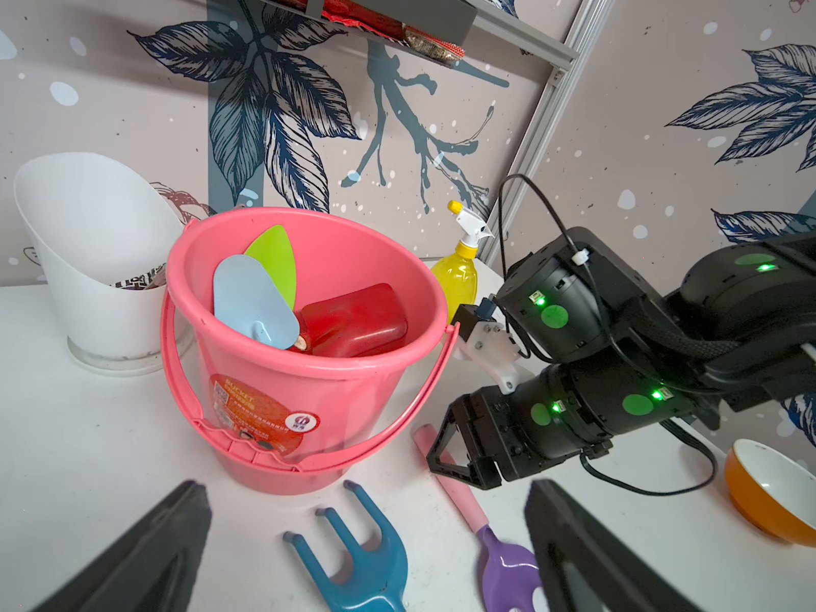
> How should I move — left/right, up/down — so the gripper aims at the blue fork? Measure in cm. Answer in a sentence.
Move 0.3cm to the right and 19.9cm down to align with the blue fork.
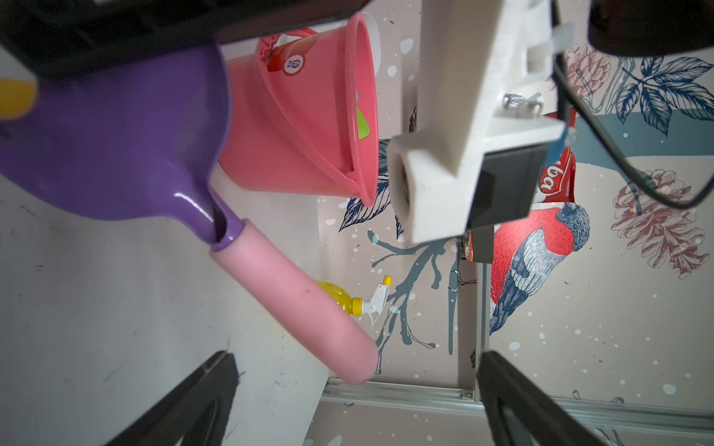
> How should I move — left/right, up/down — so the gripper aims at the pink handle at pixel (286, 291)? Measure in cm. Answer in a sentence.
Move 2.8cm to the left and 2.3cm up to align with the pink handle at pixel (286, 291).
